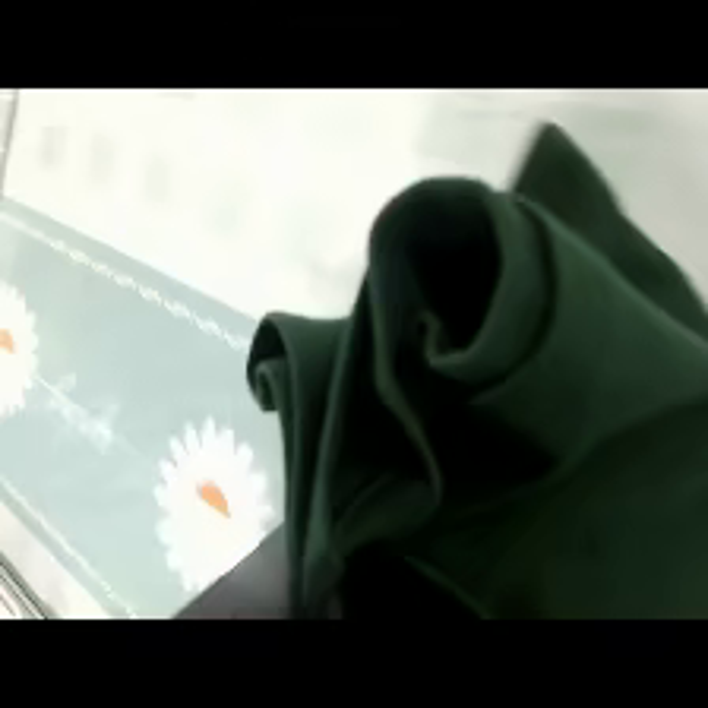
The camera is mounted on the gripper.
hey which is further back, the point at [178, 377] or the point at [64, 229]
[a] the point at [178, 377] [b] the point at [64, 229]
b
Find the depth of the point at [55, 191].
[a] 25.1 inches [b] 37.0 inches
a
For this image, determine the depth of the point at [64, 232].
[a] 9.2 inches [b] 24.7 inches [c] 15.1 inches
b
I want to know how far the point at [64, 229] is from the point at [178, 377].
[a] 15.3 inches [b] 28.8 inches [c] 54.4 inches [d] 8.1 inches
d
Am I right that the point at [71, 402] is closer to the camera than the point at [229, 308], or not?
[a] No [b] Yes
a
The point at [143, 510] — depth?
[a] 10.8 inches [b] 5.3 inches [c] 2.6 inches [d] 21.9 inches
d
